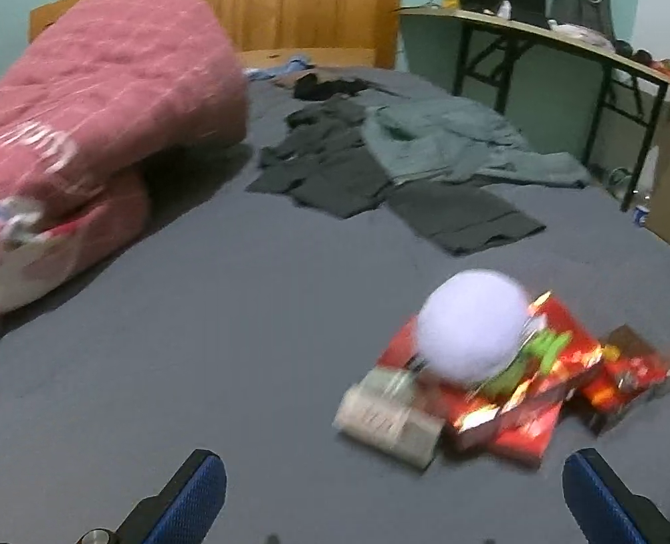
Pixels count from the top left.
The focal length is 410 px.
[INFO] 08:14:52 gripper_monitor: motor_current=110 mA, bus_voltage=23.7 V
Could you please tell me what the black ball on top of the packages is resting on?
The ball-like object is actually white, and it is resting on shiny red packages.
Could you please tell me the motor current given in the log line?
110 mA
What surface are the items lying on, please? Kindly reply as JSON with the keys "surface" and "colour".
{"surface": "bed", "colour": "grey"}
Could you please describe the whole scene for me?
A bed is seen from close above, with a bunched-up pink quilt on the left and some dark and grey-green clothes lying further back. Nearer the camera, a round white object rests on a pile of shiny red packages beside a small pale box. A wooden headboard and a table with dark legs are in the background.
Which one is closer to the lens, the pale small box at (386, 422) or the dark grey bed sheet at (269, 305), in this image? Answer in a sentence.
Depth-wise, of the pale small box at (386, 422) and the dark grey bed sheet at (269, 305), the nearer is the pale small box.
How distant is the dark grey bed sheet at (269, 305) from the pale small box at (386, 422) (cm)? Answer in a sentence.
The straight-line distance between the pale small box at (386, 422) and the dark grey bed sheet at (269, 305) is 16.9 cm.
